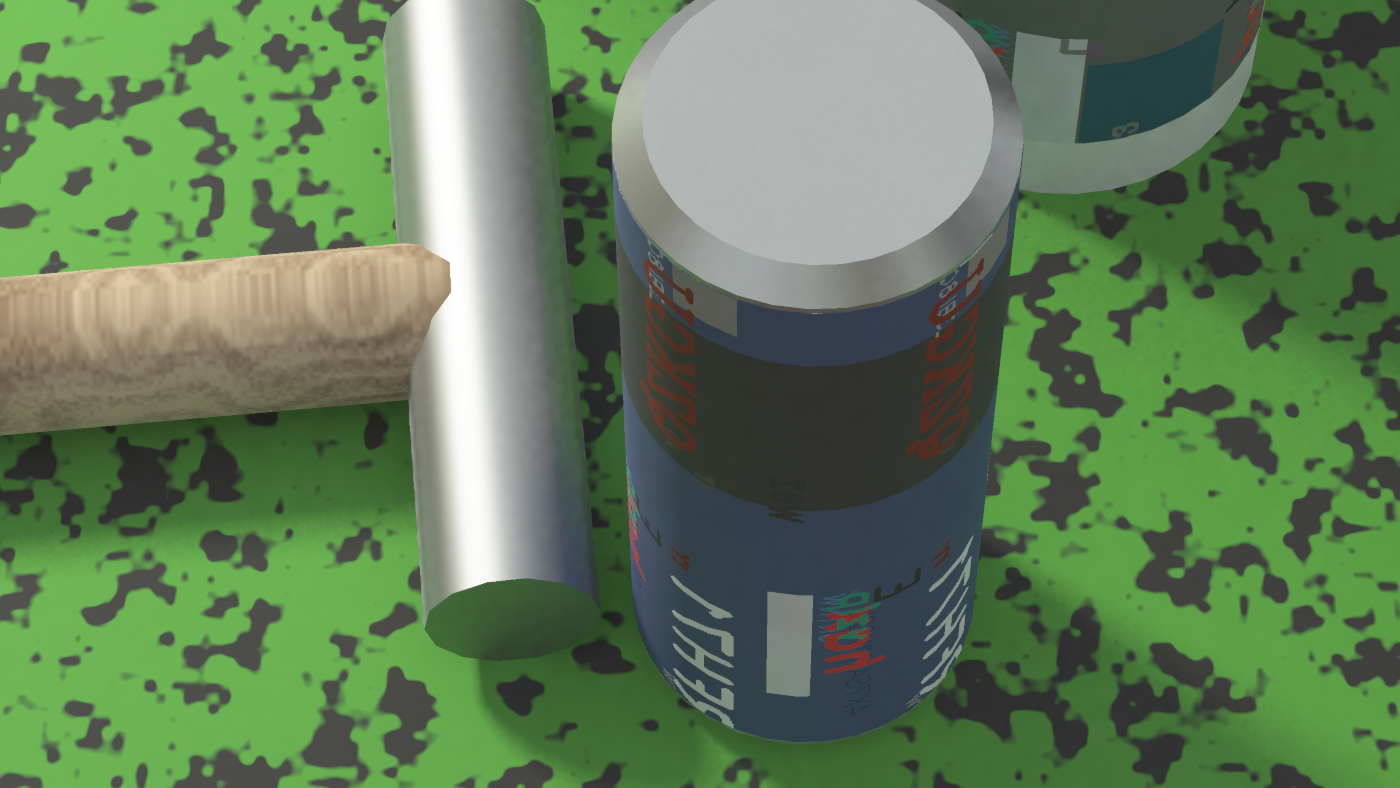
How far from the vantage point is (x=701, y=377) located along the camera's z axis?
534 mm

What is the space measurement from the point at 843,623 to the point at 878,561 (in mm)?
17

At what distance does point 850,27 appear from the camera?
1.731 ft

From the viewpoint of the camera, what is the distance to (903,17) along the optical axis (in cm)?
52.8

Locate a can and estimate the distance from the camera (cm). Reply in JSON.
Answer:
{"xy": [810, 350], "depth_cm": 51.9}

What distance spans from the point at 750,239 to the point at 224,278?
15.0cm

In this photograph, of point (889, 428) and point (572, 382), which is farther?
point (572, 382)

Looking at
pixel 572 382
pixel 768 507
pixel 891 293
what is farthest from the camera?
pixel 572 382

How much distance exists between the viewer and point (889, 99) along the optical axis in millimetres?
522

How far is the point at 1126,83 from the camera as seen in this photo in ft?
2.126

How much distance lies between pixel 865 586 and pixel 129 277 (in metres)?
0.137

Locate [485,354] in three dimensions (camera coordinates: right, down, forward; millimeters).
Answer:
(-33, -6, 629)

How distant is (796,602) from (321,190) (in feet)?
0.455

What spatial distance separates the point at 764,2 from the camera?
0.530 m

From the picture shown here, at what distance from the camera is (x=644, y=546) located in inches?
23.45

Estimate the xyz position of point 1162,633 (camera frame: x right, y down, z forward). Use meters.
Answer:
(0.072, 0.037, 0.633)

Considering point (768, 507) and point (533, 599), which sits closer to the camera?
point (768, 507)

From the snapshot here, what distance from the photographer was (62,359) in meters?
0.633
